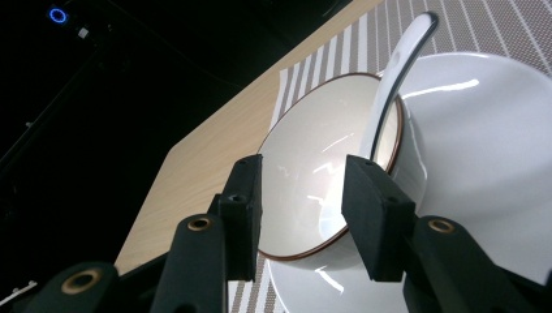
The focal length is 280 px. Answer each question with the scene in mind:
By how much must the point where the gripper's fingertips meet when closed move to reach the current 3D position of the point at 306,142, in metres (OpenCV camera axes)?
(0.013, -0.016, 0.092)

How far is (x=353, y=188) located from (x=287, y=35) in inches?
66.84

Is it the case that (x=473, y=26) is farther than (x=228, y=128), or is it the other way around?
(x=228, y=128)

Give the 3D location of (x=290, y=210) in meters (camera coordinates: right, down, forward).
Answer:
(0.010, 0.037, 0.192)

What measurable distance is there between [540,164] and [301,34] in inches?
70.46

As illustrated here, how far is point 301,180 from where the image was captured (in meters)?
0.202

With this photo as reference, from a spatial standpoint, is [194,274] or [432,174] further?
[432,174]

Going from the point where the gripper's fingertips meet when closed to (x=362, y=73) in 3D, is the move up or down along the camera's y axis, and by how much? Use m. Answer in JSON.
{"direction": "up", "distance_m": 0.054}

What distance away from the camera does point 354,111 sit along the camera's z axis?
0.182m

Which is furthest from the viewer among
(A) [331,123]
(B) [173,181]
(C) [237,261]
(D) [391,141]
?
(B) [173,181]

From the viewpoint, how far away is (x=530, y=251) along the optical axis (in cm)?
11.9

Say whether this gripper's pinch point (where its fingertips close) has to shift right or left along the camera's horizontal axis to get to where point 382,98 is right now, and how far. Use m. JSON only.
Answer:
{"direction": "right", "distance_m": 0.042}

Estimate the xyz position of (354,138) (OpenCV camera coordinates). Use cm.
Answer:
(5.2, -1.2, 18.8)

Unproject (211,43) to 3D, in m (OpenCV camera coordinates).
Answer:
(-0.344, -0.605, 1.519)

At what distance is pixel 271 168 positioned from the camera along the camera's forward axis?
0.205m

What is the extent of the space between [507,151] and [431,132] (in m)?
0.048

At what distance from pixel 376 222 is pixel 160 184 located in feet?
2.267

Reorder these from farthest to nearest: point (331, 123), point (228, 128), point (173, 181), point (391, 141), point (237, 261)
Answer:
point (173, 181) > point (228, 128) > point (331, 123) > point (391, 141) > point (237, 261)

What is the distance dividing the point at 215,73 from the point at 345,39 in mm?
1352

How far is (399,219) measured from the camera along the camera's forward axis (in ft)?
0.228

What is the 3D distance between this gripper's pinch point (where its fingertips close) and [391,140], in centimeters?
5.5

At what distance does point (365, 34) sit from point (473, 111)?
0.631 feet

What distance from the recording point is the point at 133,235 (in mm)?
642

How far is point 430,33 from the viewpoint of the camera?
0.367 feet

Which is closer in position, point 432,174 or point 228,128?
point 432,174

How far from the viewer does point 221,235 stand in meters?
0.065

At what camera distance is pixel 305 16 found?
185.0cm
